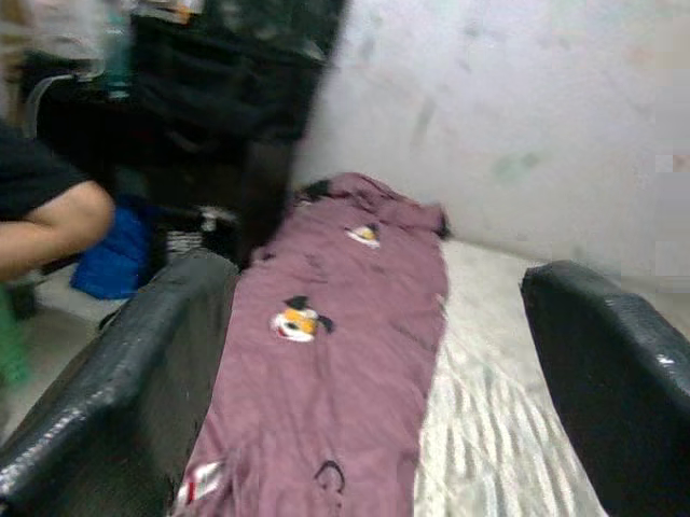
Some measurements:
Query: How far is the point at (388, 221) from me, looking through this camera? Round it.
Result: Around 130 cm.
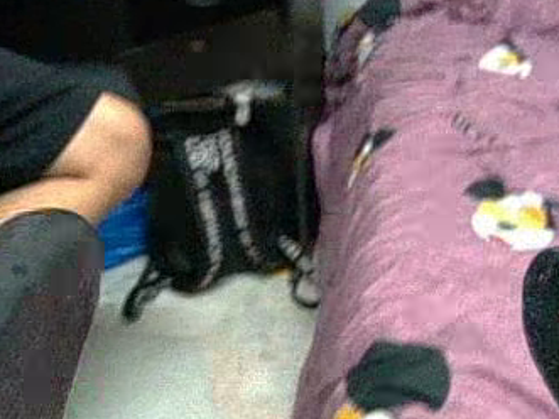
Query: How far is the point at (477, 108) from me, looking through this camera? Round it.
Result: Around 99 cm.
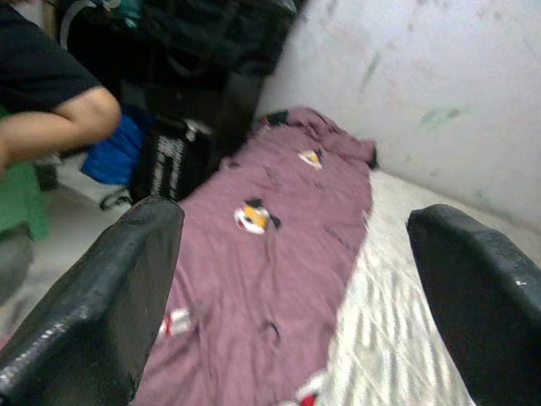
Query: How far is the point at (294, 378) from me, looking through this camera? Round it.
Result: Around 47 cm.
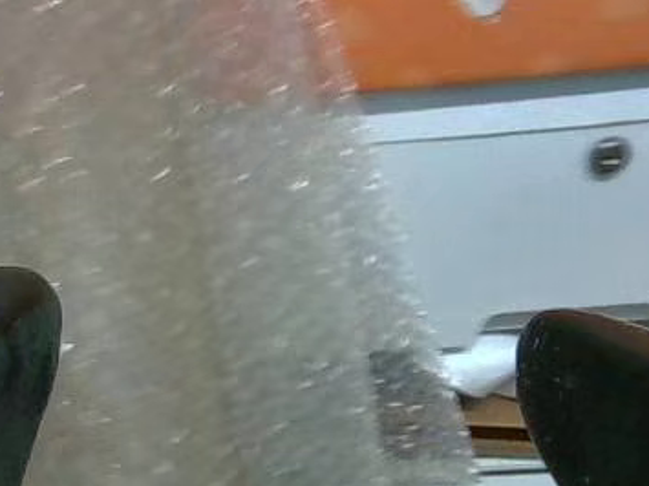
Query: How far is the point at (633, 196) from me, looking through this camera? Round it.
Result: Around 44 cm.
